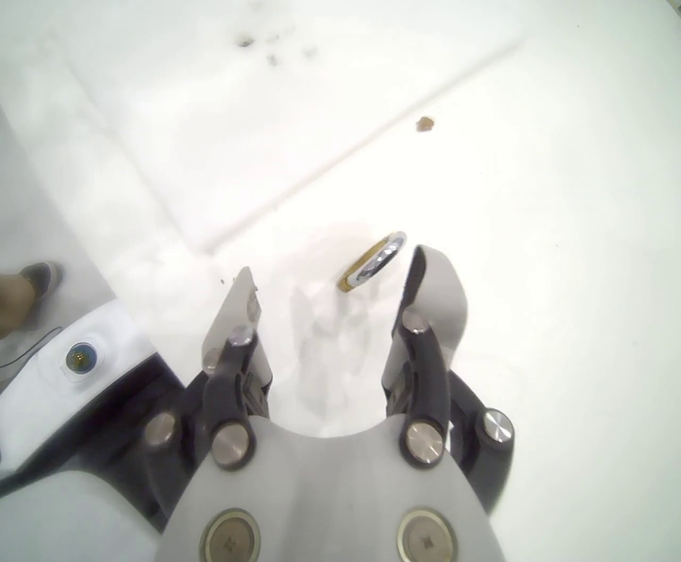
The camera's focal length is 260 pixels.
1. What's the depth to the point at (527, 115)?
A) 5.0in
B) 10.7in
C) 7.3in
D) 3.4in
C
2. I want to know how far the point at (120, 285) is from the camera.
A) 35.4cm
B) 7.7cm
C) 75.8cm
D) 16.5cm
D
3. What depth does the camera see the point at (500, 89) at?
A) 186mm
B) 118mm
A
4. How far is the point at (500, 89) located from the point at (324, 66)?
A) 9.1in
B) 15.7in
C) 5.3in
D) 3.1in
C
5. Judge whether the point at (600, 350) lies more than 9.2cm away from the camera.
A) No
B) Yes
B
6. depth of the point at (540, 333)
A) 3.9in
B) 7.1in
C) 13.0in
B
